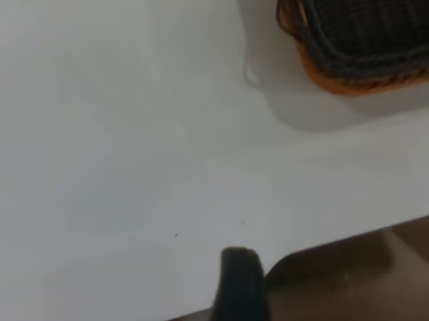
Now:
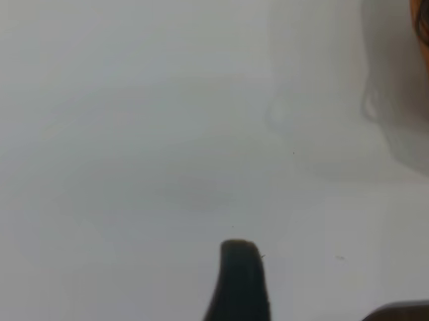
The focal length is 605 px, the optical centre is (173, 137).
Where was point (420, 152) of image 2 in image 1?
[298, 110]
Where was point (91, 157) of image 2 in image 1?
[1, 166]
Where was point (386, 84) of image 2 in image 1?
[263, 48]
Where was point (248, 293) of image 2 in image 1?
on the gripper
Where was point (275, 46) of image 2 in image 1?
[158, 23]
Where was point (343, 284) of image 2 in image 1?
[245, 244]
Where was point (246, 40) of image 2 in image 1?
[128, 20]
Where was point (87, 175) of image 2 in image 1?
[1, 186]
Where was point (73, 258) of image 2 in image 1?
[5, 267]
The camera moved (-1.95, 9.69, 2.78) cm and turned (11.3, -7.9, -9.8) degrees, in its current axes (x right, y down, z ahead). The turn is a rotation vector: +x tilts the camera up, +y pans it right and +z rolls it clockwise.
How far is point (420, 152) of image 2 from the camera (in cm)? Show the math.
Match in image 1: (298, 110)
Lens distortion: small
Without the rotation = (298, 110) rotated by (-11.3, 7.9, 9.8) degrees = (383, 261)
Shift in y = 261 - 152 = 109 px
Pixels from centre = 261 - 137 = 124 px
Depth = (focal length * move down - pixels from centre * move ahead) / shift = (605 * 9.69 - 124 * 2.78) / 109 = (5862.45 - 344.72) / 109 = 5517.73 / 109 = 50.6 cm
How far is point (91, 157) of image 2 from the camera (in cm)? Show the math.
Match in image 1: (1, 166)
Lens distortion: small
Without the rotation = (1, 166) rotated by (-11.3, 7.9, 9.8) degrees = (73, 262)
Shift in y = 262 - 157 = 105 px
Pixels from centre = 262 - 137 = 125 px
Depth = (focal length * move down - pixels from centre * move ahead) / shift = (605 * 9.69 - 125 * 2.78) / 105 = (5862.45 - 347.5) / 105 = 5514.95 / 105 = 52.5 cm
